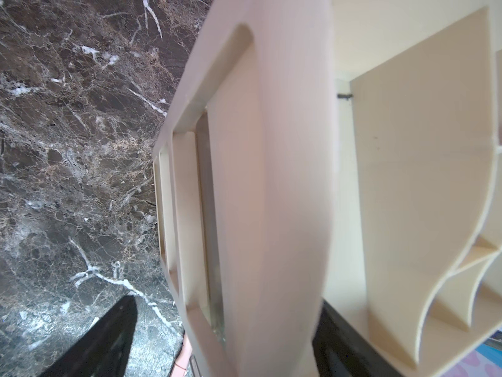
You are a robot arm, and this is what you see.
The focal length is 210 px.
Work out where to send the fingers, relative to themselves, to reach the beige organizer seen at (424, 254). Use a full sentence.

The move that takes the tool tip to the beige organizer seen at (424, 254), in its own frame, is 9.0 centimeters right, 2.1 centimeters up and 0.8 centimeters forward.

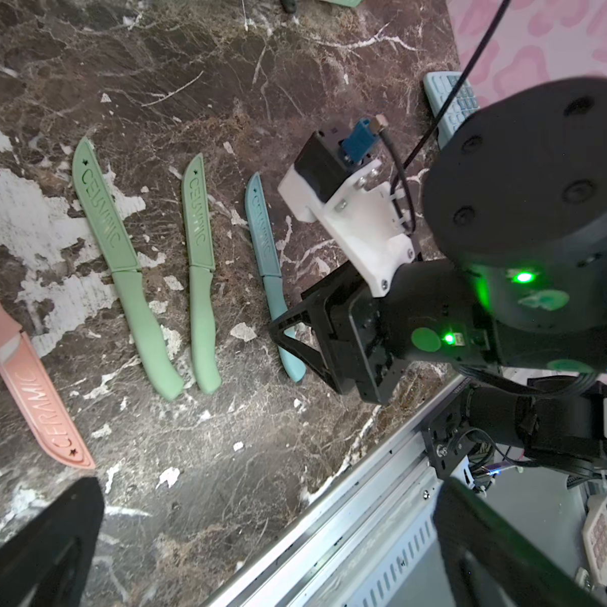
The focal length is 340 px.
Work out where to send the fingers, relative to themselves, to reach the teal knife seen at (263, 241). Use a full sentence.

The move that takes the tool tip to the teal knife seen at (263, 241), in its own frame, is 0.3 centimeters left, 0.1 centimeters up and 21.7 centimeters forward.

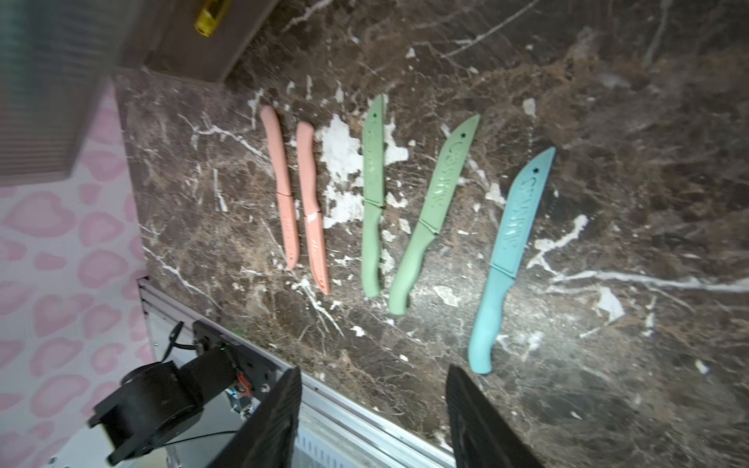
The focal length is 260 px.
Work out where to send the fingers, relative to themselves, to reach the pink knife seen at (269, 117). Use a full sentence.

The move that takes the tool tip to the pink knife seen at (269, 117), in its own frame, is 11.0 centimeters left, 6.7 centimeters up and 23.5 centimeters forward.

